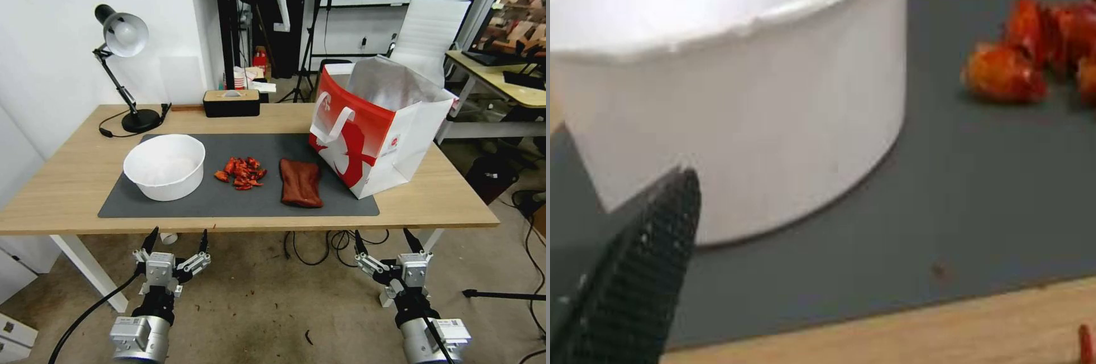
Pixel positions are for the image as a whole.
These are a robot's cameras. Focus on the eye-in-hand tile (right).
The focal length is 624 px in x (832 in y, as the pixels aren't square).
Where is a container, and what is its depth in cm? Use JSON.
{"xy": [733, 55], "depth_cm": 27.0}
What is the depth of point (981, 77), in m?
0.385
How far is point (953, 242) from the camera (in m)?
0.301
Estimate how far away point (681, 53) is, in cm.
26.2
